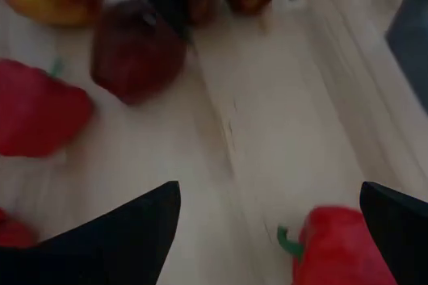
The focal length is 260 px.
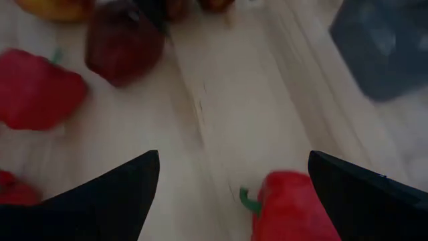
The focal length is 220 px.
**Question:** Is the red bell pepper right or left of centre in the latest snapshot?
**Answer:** left

